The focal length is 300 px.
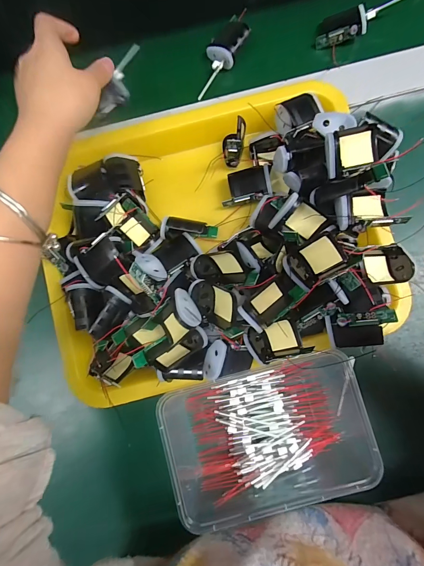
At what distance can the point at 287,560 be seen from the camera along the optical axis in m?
0.19

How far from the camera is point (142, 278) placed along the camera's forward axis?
237 mm

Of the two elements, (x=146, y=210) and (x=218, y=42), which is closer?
(x=146, y=210)

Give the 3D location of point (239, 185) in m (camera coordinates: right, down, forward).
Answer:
(0.028, -0.098, 0.299)

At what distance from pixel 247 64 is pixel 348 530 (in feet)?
1.57

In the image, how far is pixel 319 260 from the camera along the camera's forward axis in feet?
0.80

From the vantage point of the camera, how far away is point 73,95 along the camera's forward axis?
231 millimetres

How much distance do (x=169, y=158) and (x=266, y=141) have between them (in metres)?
0.11

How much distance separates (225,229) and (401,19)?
0.35 m

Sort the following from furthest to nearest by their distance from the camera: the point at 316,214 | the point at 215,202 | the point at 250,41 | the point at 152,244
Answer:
the point at 250,41
the point at 215,202
the point at 152,244
the point at 316,214

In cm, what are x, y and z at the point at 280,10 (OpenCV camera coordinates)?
(8.5, -33.7, 36.6)

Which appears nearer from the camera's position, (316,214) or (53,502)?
(316,214)

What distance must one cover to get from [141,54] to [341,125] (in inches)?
10.50

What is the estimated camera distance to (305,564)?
18.6cm

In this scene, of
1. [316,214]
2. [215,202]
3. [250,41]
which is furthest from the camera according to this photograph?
[250,41]

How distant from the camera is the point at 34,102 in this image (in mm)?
216

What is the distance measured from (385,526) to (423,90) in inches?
16.91

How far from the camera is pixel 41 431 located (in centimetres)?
18.9

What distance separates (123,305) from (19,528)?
0.15 m

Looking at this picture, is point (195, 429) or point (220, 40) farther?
point (220, 40)

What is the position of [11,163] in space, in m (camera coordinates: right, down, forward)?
(-0.137, -0.081, 0.202)

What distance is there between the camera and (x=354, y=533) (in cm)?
21.8

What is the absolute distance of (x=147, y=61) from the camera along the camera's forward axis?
1.193 ft
